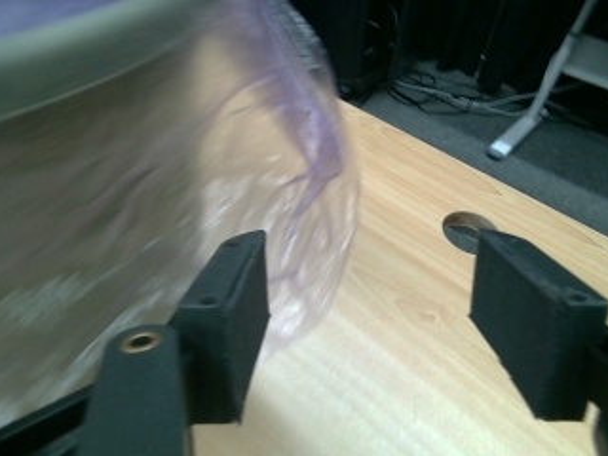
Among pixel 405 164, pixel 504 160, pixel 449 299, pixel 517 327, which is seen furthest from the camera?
pixel 504 160

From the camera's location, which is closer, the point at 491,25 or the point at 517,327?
the point at 517,327

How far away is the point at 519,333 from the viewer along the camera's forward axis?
7.7 centimetres

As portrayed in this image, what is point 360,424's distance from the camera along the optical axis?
0.732 feet

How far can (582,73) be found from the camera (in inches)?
59.18

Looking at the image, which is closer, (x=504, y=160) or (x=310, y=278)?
(x=310, y=278)

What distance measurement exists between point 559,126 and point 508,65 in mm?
354

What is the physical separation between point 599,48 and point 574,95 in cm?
28.7

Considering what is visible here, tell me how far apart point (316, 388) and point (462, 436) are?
3.33 inches

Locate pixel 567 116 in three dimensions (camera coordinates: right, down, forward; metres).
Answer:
(1.170, -0.494, 1.745)

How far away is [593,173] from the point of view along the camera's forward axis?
1501 mm

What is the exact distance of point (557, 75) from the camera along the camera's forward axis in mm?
1542

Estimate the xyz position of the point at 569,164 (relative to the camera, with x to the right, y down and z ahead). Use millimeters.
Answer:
(1037, -249, 1536)

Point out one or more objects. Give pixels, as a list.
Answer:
- bag (246, 190)

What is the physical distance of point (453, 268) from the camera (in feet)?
0.996

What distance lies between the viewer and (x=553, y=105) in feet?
5.776

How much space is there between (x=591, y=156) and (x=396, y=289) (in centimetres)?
172.7

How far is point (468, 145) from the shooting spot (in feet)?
5.201
